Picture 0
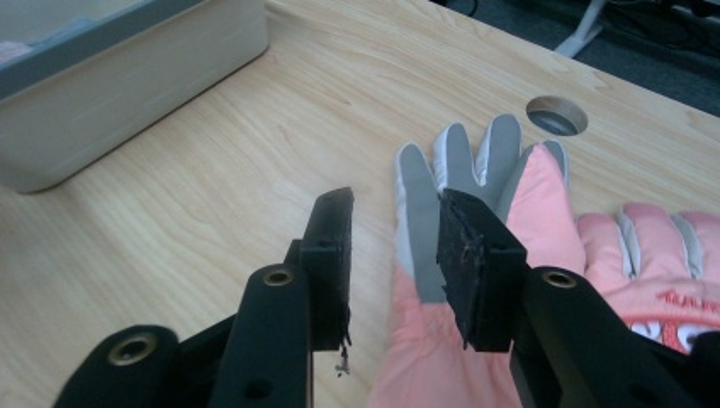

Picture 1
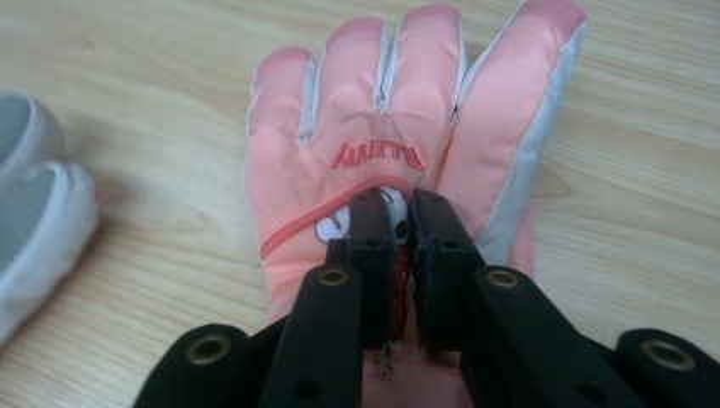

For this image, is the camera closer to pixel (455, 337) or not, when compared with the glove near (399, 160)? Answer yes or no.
Yes
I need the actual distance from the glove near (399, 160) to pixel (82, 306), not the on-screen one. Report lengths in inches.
About 4.8 inches
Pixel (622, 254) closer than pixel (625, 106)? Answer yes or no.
Yes
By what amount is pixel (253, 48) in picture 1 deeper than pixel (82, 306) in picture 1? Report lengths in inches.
About 2.1 inches
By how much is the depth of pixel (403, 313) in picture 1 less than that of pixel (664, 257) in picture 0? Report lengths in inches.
4.0 inches
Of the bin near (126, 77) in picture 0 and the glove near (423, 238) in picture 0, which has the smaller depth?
The glove
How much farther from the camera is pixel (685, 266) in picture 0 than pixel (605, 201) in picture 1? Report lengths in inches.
1.7 inches
